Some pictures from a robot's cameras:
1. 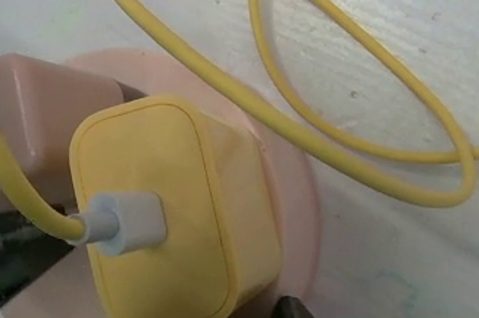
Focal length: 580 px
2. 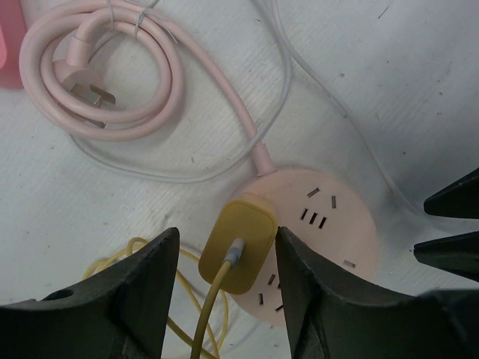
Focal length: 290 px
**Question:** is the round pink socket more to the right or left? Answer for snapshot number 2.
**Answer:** Right.

